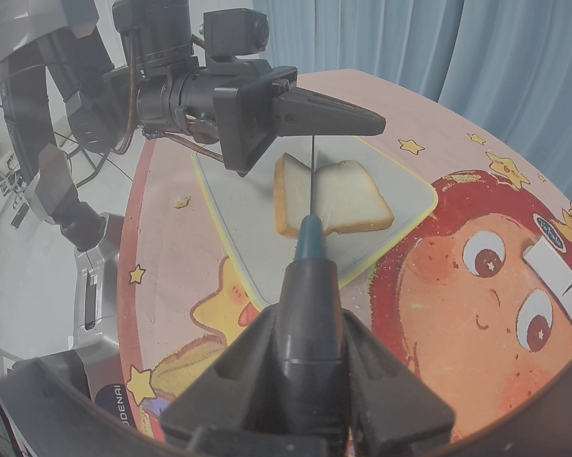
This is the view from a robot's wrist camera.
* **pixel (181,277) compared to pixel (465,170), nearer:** pixel (181,277)
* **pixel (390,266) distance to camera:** 14 cm
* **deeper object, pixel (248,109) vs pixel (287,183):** pixel (287,183)
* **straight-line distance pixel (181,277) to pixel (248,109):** 14 cm
